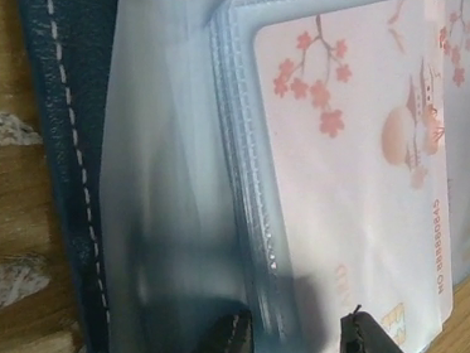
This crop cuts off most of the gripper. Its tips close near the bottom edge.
Say whether the pink-print card @ 350,77 is less than 10 cm from the pincer tips. True or false?
true
